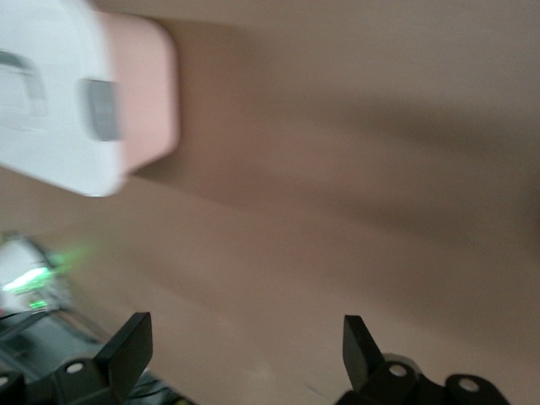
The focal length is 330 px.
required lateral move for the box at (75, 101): left
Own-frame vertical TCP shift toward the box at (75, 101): up
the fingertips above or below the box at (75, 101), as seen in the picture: below
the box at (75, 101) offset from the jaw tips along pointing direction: 8.6 inches
